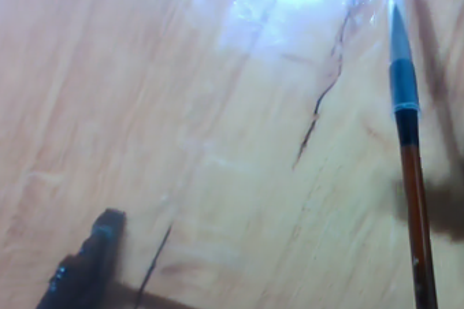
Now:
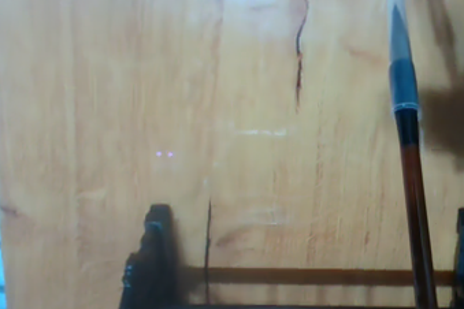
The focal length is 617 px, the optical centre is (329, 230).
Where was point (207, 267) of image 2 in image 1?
[142, 290]
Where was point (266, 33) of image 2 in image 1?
[290, 82]
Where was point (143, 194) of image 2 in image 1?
[101, 195]
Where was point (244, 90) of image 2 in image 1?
[247, 129]
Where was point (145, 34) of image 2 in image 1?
[166, 39]
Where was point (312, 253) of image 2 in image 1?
out of view
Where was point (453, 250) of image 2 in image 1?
out of view
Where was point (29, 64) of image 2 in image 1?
[30, 24]
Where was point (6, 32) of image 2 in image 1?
out of view
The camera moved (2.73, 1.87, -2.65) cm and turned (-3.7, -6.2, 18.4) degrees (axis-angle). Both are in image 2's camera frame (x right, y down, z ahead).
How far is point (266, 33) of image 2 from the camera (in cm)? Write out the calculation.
Same point in image 1: (290, 82)
Lens distortion: small
With the camera's turn undone = (290, 82) rotated by (3.7, 6.2, -18.4) degrees = (304, 50)
Disparity in x = 304 - 266 = 38 px
Pixels from centre = 304 - 329 = -25 px
Depth = (focal length * move right - pixels from centre * move ahead) / disparity = (617 * 2.73 - (-25) * (-2.65)) / 38 = (1684.41 - 66.25) / 38 = 1618.16 / 38 = 42.6 cm
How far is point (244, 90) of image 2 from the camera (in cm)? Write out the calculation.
Same point in image 1: (247, 129)
Lens distortion: small
With the camera's turn undone = (247, 129) rotated by (3.7, 6.2, -18.4) degrees = (279, 110)
Disparity in x = 279 - 244 = 35 px
Pixels from centre = 279 - 329 = -50 px
Depth = (focal length * move right - pixels from centre * move ahead) / disparity = (617 * 2.73 - (-50) * (-2.65)) / 35 = (1684.41 - 132.5) / 35 = 1551.91 / 35 = 44.3 cm
